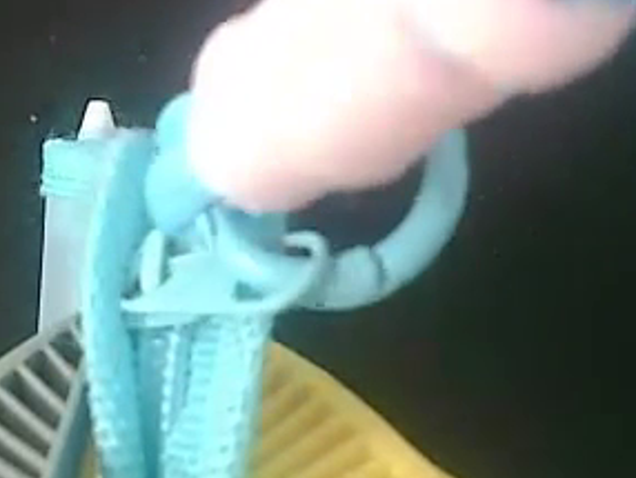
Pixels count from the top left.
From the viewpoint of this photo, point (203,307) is 11cm away.
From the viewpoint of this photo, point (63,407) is 11cm away.
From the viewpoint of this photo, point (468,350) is 24cm away.
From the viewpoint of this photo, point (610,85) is 24cm away.
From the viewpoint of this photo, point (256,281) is 11cm away.
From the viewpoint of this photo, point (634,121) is 24cm away.
